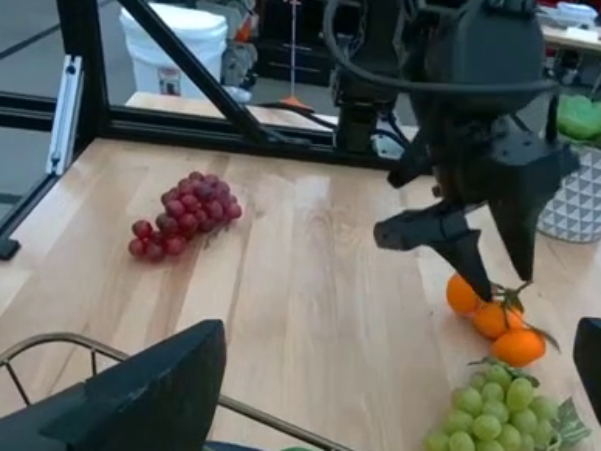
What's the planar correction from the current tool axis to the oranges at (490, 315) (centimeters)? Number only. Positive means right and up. (11.7, -16.0)
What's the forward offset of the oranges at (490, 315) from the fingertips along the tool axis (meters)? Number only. 0.315
